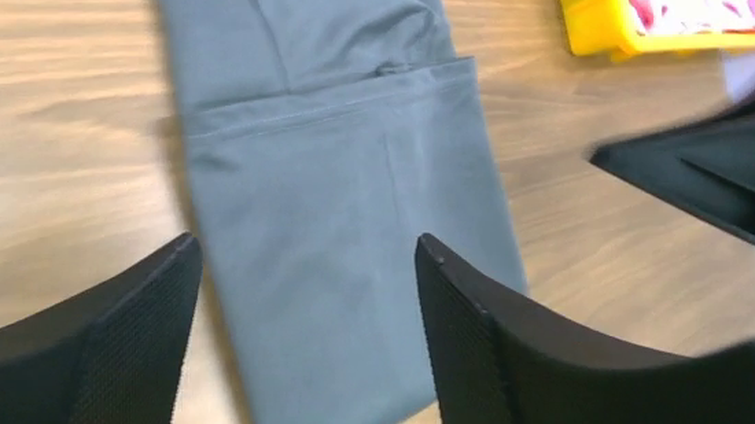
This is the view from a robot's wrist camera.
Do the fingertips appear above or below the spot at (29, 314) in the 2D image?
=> Above
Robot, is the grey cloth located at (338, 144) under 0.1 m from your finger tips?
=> No
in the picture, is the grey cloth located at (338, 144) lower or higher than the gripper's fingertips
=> Higher
